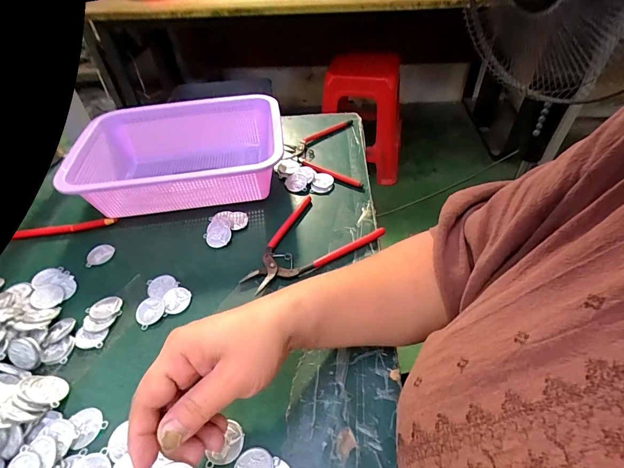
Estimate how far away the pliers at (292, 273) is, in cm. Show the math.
Opposite edges: (255, 294), (385, 230)
Real size across the line of sight ≈ 17.2 cm
Apparent size = √((385 − 255)² + (294 − 230)²) = 145 px
Focal length ≈ 350 px
Distance = focal length × real size / apparent size = 350 × 17.2 / 145 = 41.5 cm
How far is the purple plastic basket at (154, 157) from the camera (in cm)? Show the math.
Opposite edges: (52, 178), (284, 148)
Real size across the line of sight ≈ 32.2 cm
Apparent size = √((284 − 52)² + (178 − 148)²) = 234 px
Distance = focal length × real size / apparent size = 350 × 32.2 / 234 = 48.2 cm
